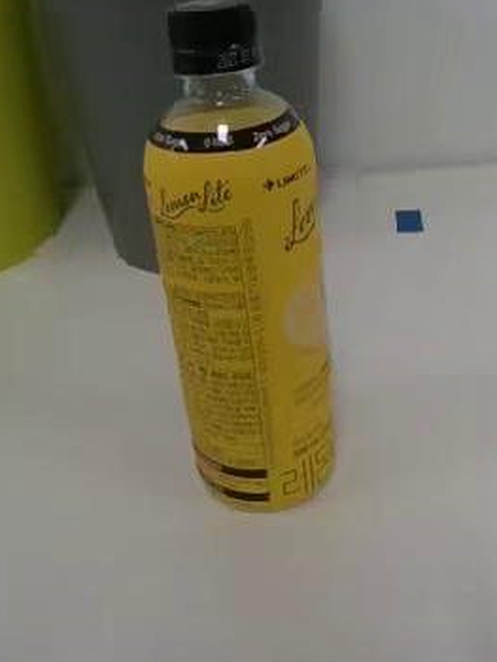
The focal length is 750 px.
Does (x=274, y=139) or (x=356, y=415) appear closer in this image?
(x=274, y=139)

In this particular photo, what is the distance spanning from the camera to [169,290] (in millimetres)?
280

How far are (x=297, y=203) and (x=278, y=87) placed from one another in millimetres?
222

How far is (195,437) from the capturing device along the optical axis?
0.319 m

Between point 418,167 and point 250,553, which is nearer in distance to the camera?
point 250,553

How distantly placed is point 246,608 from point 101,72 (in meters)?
0.307

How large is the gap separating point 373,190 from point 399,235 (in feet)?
0.282

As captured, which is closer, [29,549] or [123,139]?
[29,549]

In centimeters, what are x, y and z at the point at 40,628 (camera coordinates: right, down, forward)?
(-7.7, 11.0, 28.6)

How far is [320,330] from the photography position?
29.3cm

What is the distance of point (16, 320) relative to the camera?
48.0cm

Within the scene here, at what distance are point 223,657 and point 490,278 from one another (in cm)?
29.3

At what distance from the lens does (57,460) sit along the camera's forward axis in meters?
0.364

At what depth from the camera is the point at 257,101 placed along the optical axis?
24.7 centimetres

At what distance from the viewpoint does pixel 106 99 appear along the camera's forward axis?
1.450 feet

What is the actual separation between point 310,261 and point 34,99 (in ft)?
1.130

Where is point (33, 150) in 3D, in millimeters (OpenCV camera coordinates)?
(-159, -133, 539)

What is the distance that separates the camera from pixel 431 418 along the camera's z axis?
14.26 inches

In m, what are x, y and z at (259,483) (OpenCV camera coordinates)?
(0.005, 0.062, 0.313)

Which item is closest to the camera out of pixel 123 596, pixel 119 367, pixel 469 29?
pixel 123 596

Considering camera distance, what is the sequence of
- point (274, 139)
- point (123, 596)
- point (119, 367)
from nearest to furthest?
point (274, 139), point (123, 596), point (119, 367)

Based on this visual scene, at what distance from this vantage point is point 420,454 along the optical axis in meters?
0.343

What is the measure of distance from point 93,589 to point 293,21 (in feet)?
1.083
